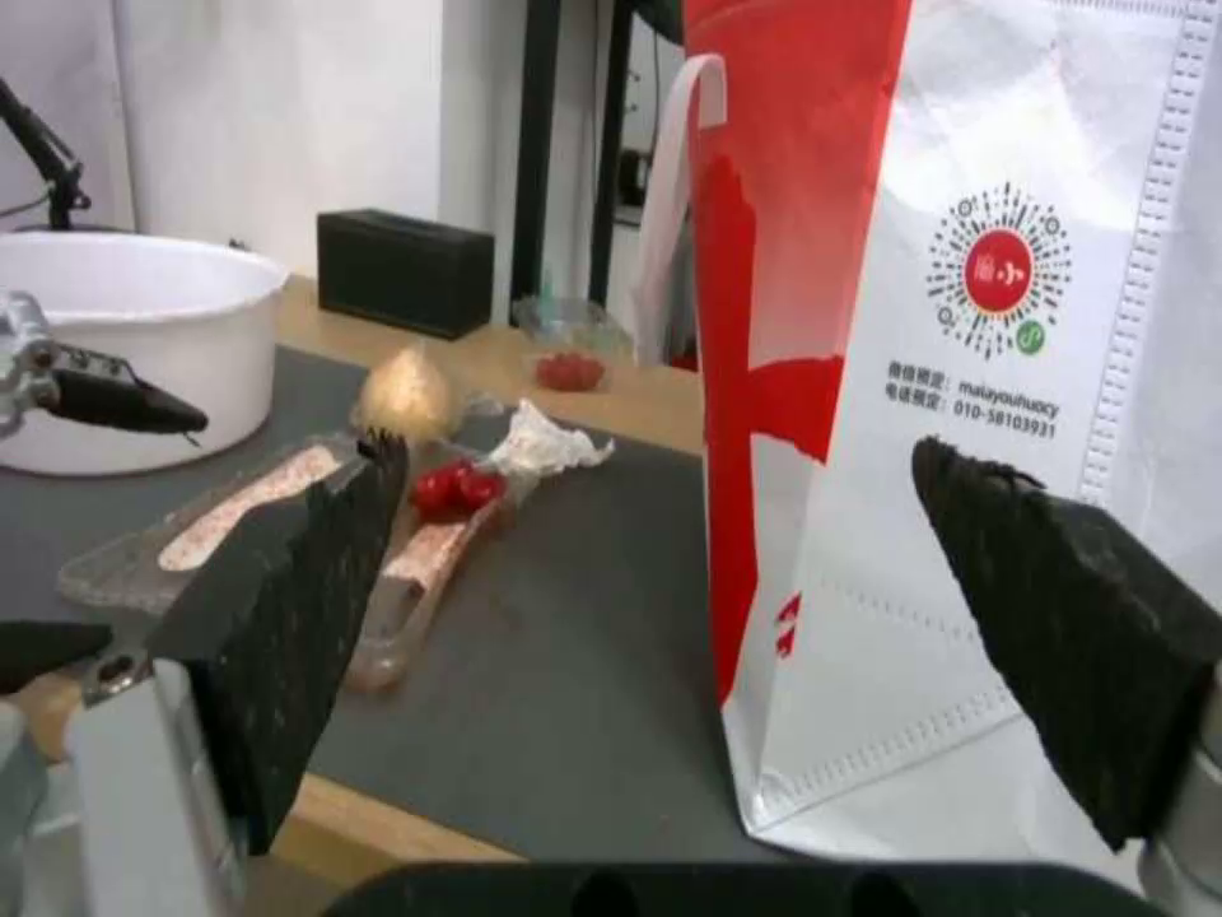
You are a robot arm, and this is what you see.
1. Give me the depth of the small round red logo near <1001, 270>. Answer in centimeters. Round it. Just the number.
22
2. I need the width of the small round red logo near <1001, 270>. Answer in centimeters. Round it. Just the number.
2
